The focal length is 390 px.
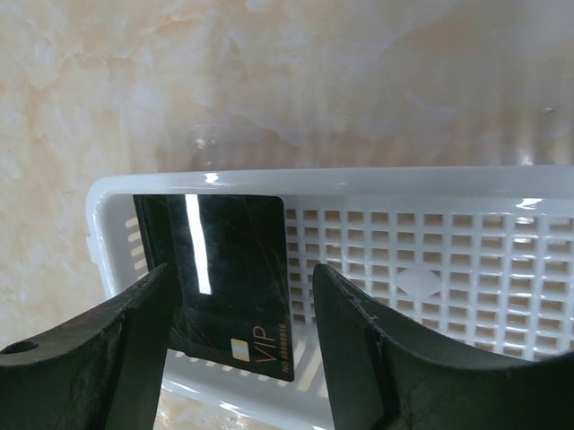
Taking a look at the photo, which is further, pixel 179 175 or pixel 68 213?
pixel 68 213

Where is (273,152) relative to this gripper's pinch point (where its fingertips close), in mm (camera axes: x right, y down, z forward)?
(10, -49, 21)

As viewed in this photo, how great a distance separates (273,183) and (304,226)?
4.7 cm

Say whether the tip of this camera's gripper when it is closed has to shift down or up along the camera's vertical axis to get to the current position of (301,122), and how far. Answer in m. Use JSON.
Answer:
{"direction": "up", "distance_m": 0.060}

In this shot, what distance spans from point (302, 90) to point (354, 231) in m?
0.061

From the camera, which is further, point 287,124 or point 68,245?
point 68,245

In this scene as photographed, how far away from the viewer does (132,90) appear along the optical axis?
0.187 metres

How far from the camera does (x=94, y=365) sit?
0.068 metres

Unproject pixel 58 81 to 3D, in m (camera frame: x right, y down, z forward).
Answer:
(-0.126, -0.074, 0.203)

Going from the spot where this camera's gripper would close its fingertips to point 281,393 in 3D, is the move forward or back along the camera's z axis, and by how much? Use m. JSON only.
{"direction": "forward", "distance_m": 0.019}

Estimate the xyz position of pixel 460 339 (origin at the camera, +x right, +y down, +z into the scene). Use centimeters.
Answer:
(6.9, 5.0, 15.9)

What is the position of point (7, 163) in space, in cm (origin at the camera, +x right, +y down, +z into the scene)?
(-18.8, -3.5, 24.4)

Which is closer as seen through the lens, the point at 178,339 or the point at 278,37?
the point at 278,37

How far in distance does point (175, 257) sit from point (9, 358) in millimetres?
112

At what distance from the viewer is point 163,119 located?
0.185 m

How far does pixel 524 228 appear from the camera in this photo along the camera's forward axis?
0.455 feet

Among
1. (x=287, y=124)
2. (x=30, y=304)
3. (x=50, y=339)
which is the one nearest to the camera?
(x=50, y=339)

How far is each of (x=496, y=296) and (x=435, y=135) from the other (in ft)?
0.208

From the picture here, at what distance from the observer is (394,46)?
5.49 inches

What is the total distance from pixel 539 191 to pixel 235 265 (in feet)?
0.343

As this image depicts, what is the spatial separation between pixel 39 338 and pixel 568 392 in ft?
0.281

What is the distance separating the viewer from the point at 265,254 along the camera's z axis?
0.152 m

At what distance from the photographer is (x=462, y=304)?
154mm

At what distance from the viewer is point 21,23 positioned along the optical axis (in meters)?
0.200

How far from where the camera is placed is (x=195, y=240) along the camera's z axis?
0.160m

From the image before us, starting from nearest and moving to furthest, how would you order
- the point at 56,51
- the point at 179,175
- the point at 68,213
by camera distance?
1. the point at 179,175
2. the point at 56,51
3. the point at 68,213

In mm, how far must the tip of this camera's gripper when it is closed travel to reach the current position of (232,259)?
12
